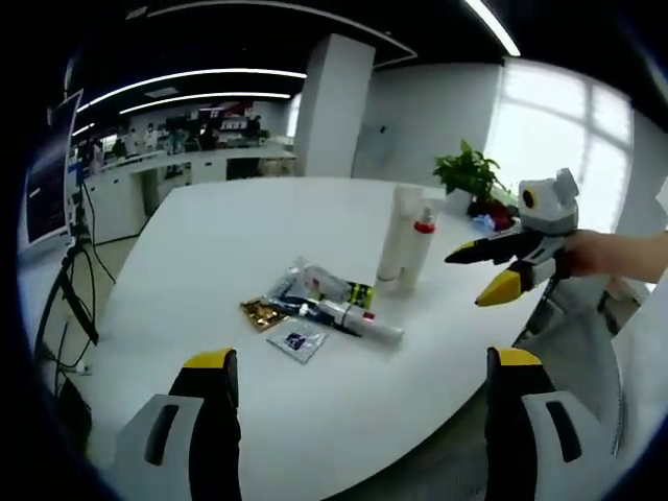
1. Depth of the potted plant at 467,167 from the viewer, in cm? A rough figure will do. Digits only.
95
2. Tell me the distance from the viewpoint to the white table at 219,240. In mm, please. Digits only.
440
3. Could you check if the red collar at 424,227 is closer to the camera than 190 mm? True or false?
False.
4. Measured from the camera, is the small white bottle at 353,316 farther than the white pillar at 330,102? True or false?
False.
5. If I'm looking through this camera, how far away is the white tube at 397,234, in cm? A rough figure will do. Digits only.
33
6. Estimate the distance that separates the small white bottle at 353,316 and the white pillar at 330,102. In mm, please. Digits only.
2837
